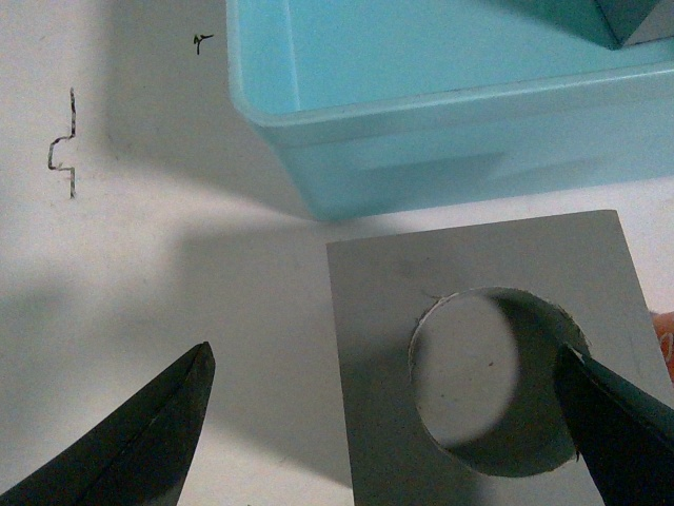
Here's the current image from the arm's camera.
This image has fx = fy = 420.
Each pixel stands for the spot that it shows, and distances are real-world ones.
Operator: distance the spot at pixel [621, 448] and the spot at pixel [654, 89]
Robot: 0.101 meters.
Operator: How far back from the lens is the spot at pixel [432, 226]?
Robot: 0.212 meters.
Operator: Report the depth value at the spot at pixel [554, 47].
Robot: 0.232 meters.
Operator: Now determine: the spot at pixel [544, 166] or the spot at pixel [621, 448], which is farther from the camera?
Robot: The spot at pixel [544, 166].
Operator: Not the pixel distance, the real one: how far is the spot at pixel [138, 349] from the spot at pixel [432, 226]?
Robot: 0.158 meters.
Operator: 0.3 meters: is the spot at pixel [654, 89] farther than that from the camera?
Robot: No.
Operator: is the spot at pixel [138, 349] further away than 0.1 meters from cam
Robot: Yes.
Operator: For this image, determine the depth of the spot at pixel [163, 287].
Robot: 0.213 meters.
